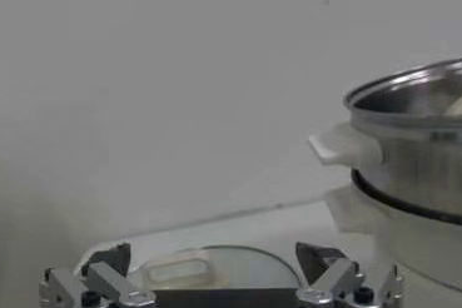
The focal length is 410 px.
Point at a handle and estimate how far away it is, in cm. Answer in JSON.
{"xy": [346, 148], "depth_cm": 32.2}
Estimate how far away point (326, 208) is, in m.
0.69
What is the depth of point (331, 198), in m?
0.38
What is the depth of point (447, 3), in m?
0.63
